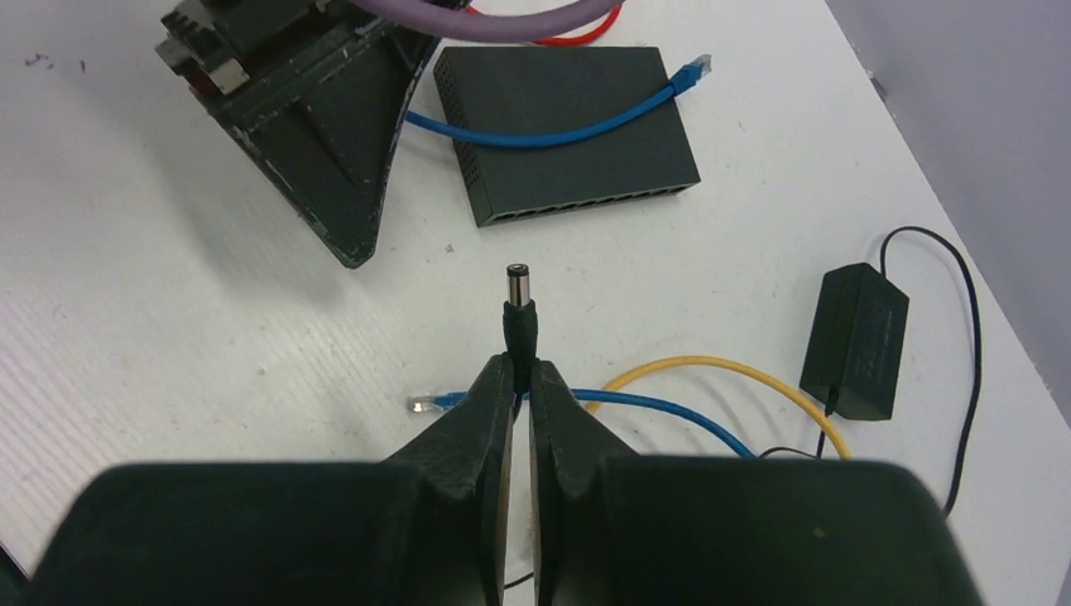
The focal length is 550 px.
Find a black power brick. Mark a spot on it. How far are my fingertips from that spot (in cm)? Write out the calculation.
Where the fingertips would meet: at (520, 369), depth ≈ 14.9 cm
Black power brick: at (860, 314), depth ≈ 40.0 cm
Ahead = object depth - fingertip depth = 40.0 - 14.9 = 25.1 cm
Right of the fingertips ≈ 24.5 cm
Down from the fingertips ≈ -0.9 cm
Total distance = √(ahead² + right² + down²) = √(25.1² + 24.5² + (-0.9)²) = 35.1 cm
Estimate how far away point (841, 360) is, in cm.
38.6
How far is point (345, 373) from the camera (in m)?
0.27
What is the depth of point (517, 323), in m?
0.14
